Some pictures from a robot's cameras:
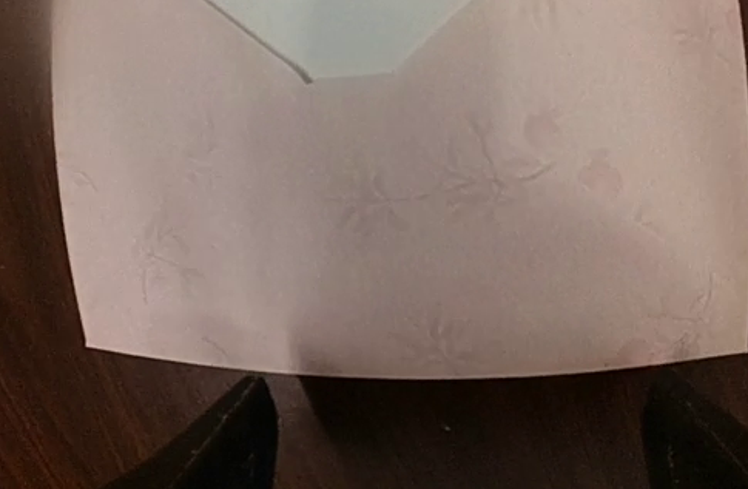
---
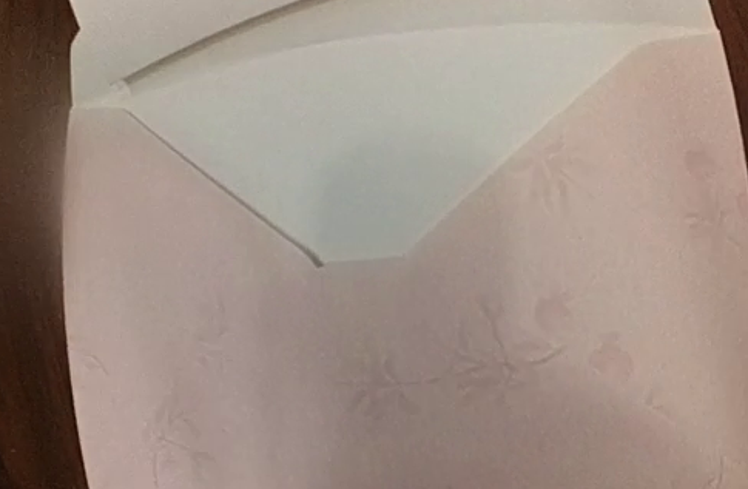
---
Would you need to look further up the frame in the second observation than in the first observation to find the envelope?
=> no
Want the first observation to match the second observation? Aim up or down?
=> up
